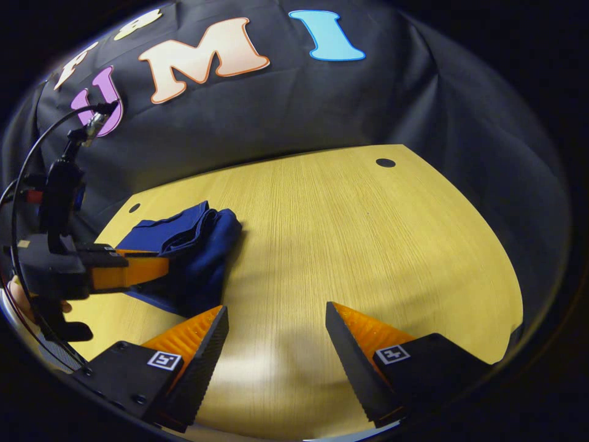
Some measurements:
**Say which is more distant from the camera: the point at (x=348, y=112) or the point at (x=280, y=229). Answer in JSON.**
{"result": "point at (x=348, y=112)"}

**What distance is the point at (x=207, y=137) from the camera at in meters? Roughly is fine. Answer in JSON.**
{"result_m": 0.51}

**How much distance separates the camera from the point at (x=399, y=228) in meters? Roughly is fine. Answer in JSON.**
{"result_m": 0.31}

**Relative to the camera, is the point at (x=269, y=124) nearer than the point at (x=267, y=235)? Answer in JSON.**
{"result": false}

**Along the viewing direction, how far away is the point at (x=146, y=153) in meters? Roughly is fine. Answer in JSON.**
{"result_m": 0.50}

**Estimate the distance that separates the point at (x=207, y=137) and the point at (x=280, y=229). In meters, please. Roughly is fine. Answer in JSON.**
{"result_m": 0.42}

